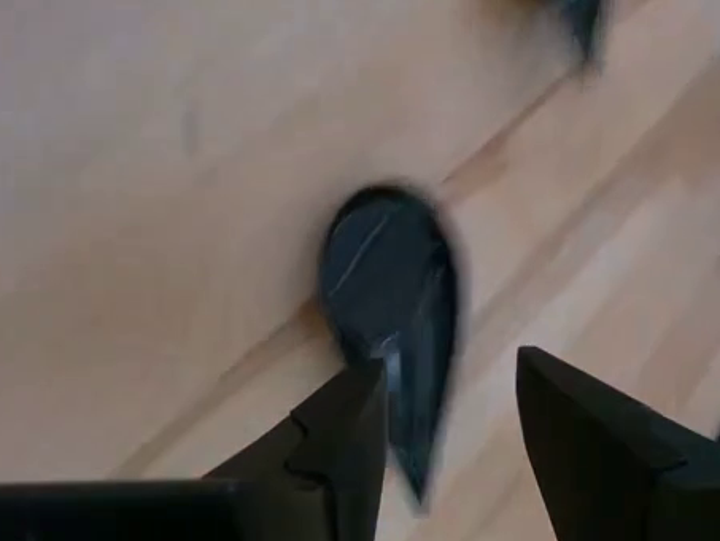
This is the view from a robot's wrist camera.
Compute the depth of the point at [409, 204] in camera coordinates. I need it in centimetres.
15.9 cm.
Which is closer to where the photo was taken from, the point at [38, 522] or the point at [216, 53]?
The point at [38, 522].
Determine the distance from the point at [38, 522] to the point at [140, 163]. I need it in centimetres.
10.7 cm.
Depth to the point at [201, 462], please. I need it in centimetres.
14.5 cm.
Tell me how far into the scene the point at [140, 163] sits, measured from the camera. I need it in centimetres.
13.0 cm.
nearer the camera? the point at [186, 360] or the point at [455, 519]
The point at [186, 360].
